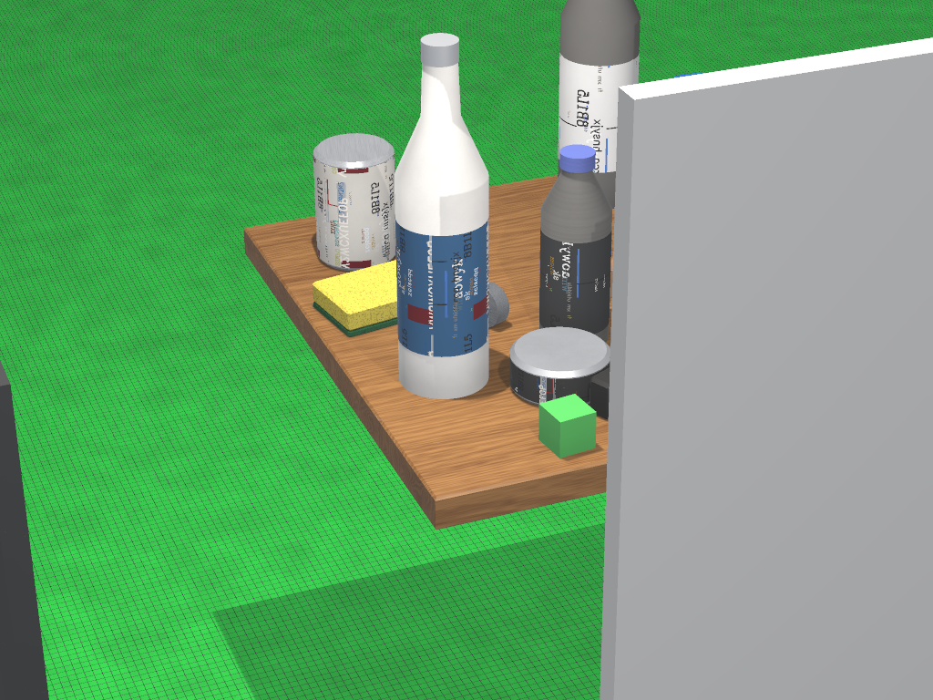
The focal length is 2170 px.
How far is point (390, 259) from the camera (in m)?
2.016
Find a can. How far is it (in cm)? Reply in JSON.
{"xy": [556, 364], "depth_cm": 177.8}
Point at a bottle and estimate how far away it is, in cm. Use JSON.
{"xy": [576, 247], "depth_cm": 182.0}
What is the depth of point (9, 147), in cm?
379.0
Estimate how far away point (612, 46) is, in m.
2.039
